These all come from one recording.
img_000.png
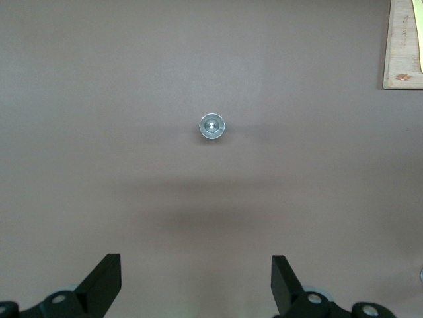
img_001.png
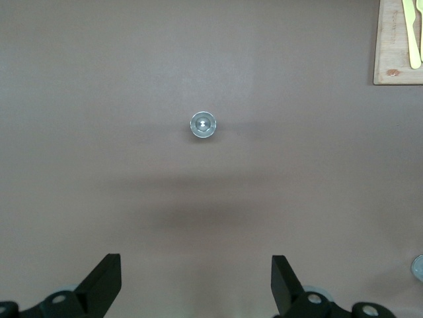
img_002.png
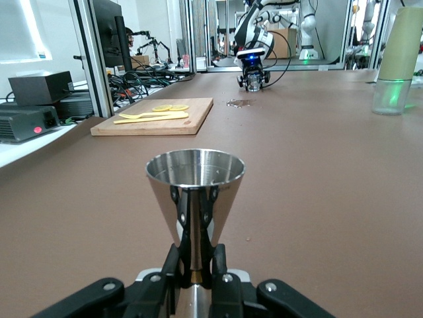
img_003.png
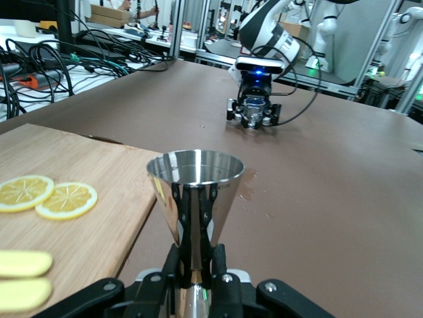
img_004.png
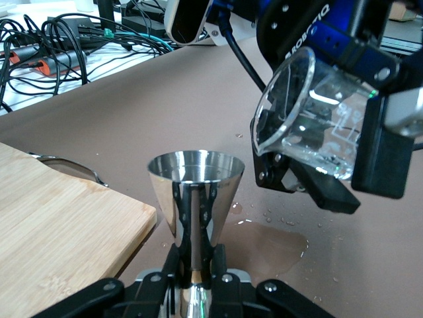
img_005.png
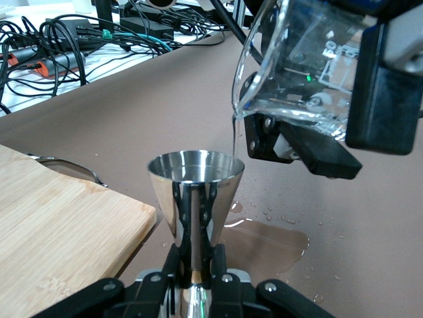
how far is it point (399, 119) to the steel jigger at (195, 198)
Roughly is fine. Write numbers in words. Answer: Ten centimetres.
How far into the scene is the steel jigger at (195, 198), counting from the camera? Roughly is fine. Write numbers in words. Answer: Eleven centimetres.
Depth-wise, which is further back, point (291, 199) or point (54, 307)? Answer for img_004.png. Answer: Point (291, 199).
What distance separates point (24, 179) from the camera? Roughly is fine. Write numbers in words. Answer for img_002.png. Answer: Thirty-eight centimetres.
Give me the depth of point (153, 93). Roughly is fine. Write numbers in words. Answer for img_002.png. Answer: One hundred eight centimetres.
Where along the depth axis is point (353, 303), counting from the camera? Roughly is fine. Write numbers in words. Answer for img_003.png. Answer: Twenty-six centimetres.
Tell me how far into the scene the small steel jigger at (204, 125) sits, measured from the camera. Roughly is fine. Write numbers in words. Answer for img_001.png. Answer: Fifty-eight centimetres.
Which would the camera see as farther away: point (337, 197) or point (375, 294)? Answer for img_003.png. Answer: Point (337, 197).
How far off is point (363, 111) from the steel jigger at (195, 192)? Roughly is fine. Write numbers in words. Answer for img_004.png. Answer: Ten centimetres.
